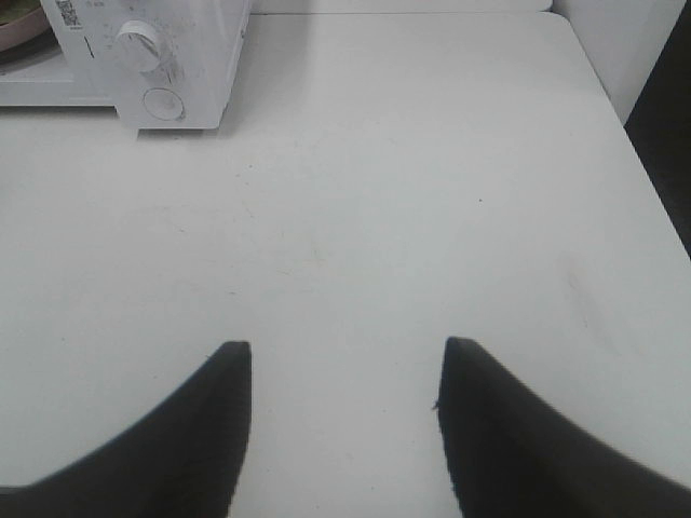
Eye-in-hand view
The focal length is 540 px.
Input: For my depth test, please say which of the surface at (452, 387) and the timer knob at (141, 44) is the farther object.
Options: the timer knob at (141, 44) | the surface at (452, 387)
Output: the timer knob at (141, 44)
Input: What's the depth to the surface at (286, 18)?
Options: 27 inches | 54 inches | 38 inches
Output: 27 inches
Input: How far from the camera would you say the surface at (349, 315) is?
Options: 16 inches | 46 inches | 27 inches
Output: 16 inches
